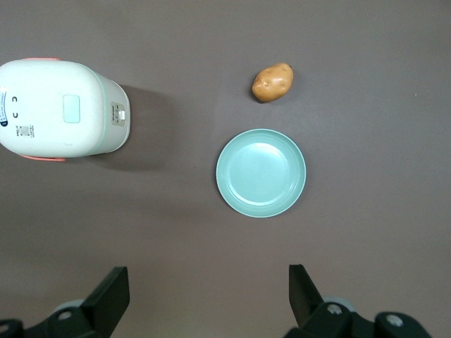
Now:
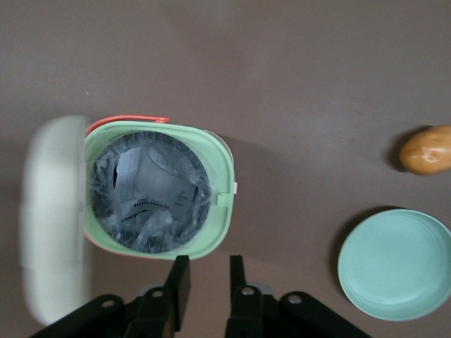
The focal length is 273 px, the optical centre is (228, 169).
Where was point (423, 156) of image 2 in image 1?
[262, 84]
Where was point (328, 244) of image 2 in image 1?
[211, 163]
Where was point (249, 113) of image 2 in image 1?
[142, 66]
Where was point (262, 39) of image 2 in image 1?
[146, 11]
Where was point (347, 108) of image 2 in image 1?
[214, 58]
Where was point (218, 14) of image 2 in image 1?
out of view
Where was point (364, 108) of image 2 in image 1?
[226, 56]
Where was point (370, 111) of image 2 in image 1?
[230, 59]
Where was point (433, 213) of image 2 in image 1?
[287, 133]
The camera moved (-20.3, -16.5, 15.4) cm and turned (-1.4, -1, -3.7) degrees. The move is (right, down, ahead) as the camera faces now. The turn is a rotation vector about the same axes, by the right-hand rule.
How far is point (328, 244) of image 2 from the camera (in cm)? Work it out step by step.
In image 1: (211, 163)
Lens distortion: small
Corrected for the turn = (211, 163) rotated by (1.4, 1, 3.7) degrees = (216, 155)
Shift in x = 216 − 328 = -112 px
Pixels from centre = 216 − 228 = -12 px
Depth = (focal length × move right − pixels from centre × move ahead) / shift = (273 × (-20.3) − (-12) × 15.4) / (-112) = (-5541.9 − (-184.8)) / (-112) = -5357.1 / (-112) = 47.8 cm
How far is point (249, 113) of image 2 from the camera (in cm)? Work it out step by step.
In image 1: (142, 66)
Lens distortion: small
Corrected for the turn = (142, 66) rotated by (1.4, 1, 3.7) degrees = (153, 54)
Shift in x = 153 − 249 = -96 px
Pixels from centre = 153 − 228 = -75 px
Depth = (focal length × move right − pixels from centre × move ahead) / shift = (273 × (-20.3) − (-75) × 15.4) / (-96) = (-5541.9 − (-1155)) / (-96) = -4386.9 / (-96) = 45.7 cm
